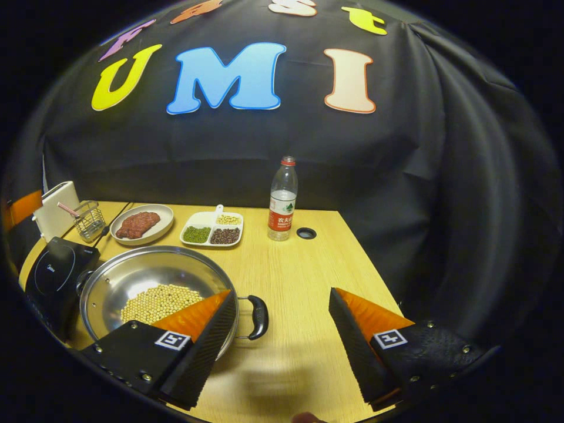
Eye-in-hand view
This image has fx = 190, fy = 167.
How far does the red label at (281, 222) lie from the point of view of this shot? -> Roughly 17.3 inches.
Which is the closer of the two, the pale wooden counter at (303, 276) or the spot at (398, 290)? -> The pale wooden counter at (303, 276).
Given 41 inches, is the spot at (410, 298) nearer the camera than that? -> Yes.
Is the spot at (325, 194) farther from the camera than the spot at (392, 328)? -> Yes.
How far does the red label at (281, 222) sit from the pale wooden counter at (303, 276)? -> Roughly 5.9 inches.
The spot at (426, 173) or the spot at (185, 244): which one is farther away from the camera? -> The spot at (426, 173).
Work out how far the spot at (322, 77) is from the camera's viewpoint. -> Roughly 16.1 inches.
How far off is the spot at (426, 173) from the spot at (410, 298)? -> Roughly 21.7 inches.
